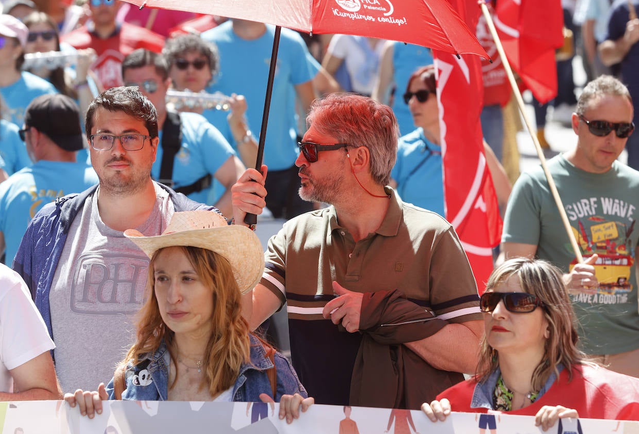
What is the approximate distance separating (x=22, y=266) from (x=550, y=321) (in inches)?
90.0

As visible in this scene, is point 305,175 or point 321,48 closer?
point 305,175

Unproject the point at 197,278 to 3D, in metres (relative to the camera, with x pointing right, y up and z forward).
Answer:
(-0.40, -0.20, 6.58)

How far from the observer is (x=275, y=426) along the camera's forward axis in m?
6.34

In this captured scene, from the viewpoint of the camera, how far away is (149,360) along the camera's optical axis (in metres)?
6.62

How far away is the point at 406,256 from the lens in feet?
24.9

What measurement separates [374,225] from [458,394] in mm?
1162

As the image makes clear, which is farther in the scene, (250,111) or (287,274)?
(250,111)

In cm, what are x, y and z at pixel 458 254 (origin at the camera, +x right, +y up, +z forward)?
(53, -14, 759)

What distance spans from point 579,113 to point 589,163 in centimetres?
27

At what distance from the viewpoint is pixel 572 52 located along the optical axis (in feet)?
91.9

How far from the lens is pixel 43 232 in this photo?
7912 millimetres

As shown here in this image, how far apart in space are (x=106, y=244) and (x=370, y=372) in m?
1.18

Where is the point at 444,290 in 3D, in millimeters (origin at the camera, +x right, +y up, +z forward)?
(470, -276, 7494)

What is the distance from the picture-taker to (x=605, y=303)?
32.9 ft

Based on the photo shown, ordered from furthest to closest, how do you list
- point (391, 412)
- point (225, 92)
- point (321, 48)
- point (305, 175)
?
point (321, 48) → point (225, 92) → point (305, 175) → point (391, 412)

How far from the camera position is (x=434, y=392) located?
7.41m

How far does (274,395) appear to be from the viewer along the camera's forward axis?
6.58m

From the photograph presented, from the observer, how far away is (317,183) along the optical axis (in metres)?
7.91

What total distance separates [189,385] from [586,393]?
4.32 feet

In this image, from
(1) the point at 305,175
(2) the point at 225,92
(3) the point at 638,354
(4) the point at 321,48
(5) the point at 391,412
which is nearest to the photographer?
(5) the point at 391,412

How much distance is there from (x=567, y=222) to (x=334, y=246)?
171 centimetres

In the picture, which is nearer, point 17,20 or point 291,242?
point 291,242
